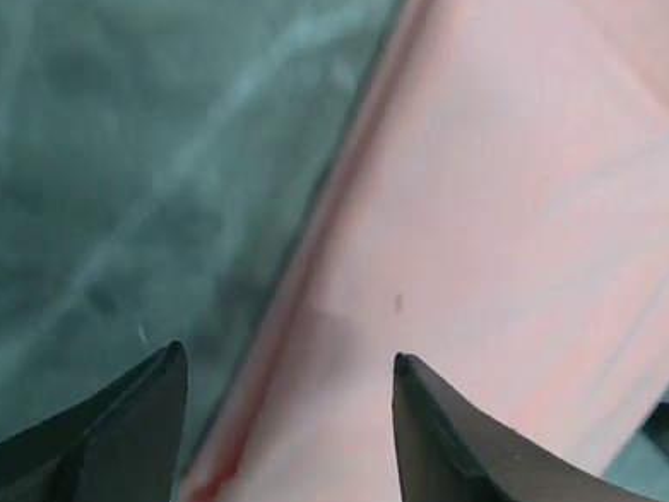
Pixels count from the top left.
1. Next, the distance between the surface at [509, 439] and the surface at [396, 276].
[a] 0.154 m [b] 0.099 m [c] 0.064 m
[b]
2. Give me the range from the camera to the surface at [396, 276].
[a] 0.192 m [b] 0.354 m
[a]
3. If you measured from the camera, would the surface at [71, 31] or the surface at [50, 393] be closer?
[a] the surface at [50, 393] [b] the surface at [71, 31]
[b]
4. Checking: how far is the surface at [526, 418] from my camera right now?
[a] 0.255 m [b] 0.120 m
[a]
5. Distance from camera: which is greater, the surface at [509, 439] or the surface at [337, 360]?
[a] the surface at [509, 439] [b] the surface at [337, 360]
[b]
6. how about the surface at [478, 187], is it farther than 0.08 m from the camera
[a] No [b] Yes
[b]
